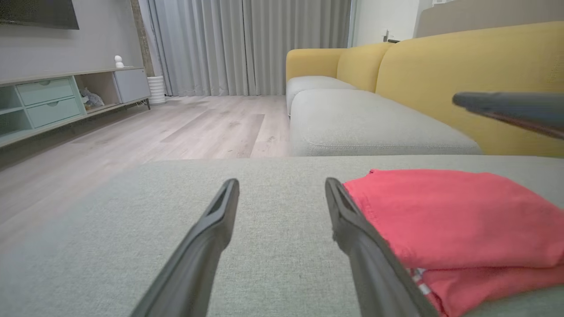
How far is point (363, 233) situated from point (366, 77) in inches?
72.86

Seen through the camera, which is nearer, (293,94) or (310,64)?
(293,94)

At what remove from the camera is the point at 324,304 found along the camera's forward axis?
0.168 metres

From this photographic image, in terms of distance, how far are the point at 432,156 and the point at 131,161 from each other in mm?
1511

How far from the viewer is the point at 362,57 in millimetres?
1804

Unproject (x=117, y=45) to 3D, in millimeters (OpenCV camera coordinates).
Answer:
(-1962, -1350, 2535)

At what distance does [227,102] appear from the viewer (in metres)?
3.059

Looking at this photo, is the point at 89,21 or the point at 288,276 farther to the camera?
the point at 89,21

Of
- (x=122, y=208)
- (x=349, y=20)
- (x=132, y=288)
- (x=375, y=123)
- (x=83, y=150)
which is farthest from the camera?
(x=349, y=20)

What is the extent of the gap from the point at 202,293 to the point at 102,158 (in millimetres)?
1726

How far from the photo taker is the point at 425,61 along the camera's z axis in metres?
1.012

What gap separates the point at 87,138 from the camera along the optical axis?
5.653 feet

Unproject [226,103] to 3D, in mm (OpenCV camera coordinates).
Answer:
(-746, -739, 2938)

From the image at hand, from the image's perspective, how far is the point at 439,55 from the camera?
0.914m

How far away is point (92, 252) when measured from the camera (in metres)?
0.222

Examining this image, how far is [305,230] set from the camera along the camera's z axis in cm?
23.9

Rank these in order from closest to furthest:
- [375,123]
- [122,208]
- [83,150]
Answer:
[122,208] < [375,123] < [83,150]

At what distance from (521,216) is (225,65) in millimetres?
3787

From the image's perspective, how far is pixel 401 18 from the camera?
1770 mm

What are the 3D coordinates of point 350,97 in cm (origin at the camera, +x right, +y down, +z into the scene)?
(35.2, -31.5, 112.7)

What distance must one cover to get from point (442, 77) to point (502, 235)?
3.040ft

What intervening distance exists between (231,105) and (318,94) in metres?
1.812
